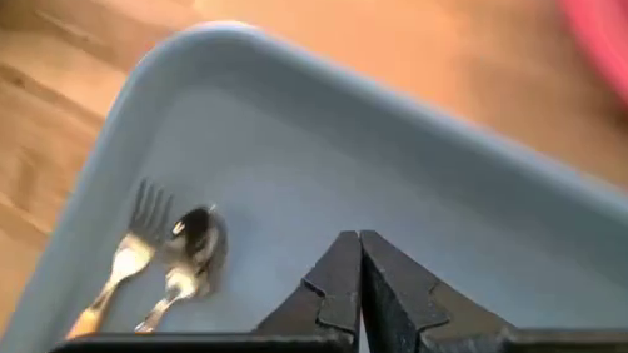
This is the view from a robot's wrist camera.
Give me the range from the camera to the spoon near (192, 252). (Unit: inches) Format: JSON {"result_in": 9.2}
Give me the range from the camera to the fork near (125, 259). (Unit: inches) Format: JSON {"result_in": 10.1}
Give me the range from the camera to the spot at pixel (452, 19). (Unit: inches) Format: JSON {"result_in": 8.8}
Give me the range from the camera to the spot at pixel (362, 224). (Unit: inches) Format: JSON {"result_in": 8.9}
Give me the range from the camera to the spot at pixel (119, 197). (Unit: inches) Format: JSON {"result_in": 10.2}
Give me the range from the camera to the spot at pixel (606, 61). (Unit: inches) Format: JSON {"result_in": 7.0}
